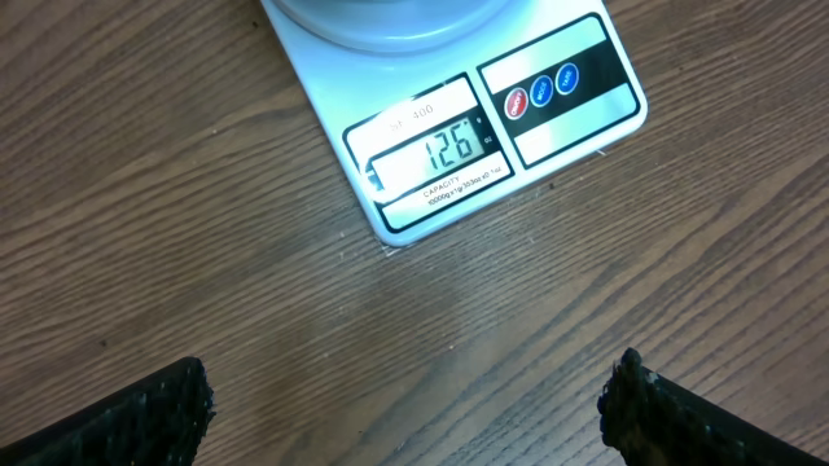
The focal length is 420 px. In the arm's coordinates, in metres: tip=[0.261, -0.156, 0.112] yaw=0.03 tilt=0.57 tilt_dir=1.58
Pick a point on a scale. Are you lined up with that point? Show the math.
Scale: pixel (470, 92)
Where the gripper would land: (411, 327)
Offset right in the image ≈ 0.028 m
Offset up in the image ≈ 0.114 m
Image right, in the arm's axes = (cos(yaw), sin(yaw)) = (cos(0.03), sin(0.03)) = (1.000, 0.030)
Image up, in the arm's axes = (-sin(yaw), cos(yaw)) = (-0.030, 1.000)
Move = offset right · image right + offset up · image up = 0.028 · (1.000, 0.030) + 0.114 · (-0.030, 1.000) = (0.025, 0.115) m
Target = tip + move = (0.261, -0.156) + (0.025, 0.115) = (0.286, -0.041) m
Distance to move = √(0.025² + 0.115²) = 0.118 m
Lined up (within 0.02 m)? 0.118 ≥ 0.02, so no
